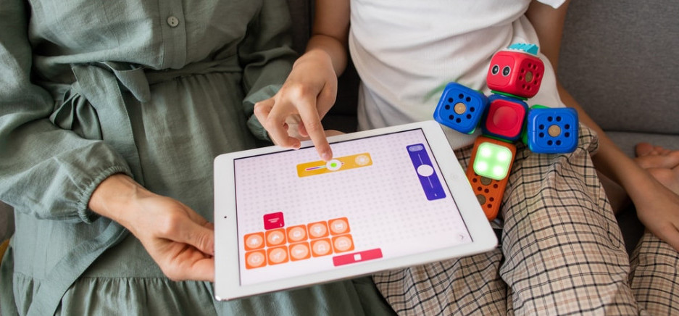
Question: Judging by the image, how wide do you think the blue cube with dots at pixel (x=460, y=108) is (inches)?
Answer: 1.8 in

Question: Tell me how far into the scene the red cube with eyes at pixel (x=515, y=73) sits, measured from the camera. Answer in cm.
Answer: 51.5 cm

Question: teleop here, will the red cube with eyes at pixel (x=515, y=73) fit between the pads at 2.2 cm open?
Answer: no

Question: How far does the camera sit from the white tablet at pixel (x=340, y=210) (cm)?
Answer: 46.7 cm

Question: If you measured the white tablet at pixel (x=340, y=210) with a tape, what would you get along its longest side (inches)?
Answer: 8.7 in

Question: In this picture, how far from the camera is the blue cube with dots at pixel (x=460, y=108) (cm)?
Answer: 53.6 cm

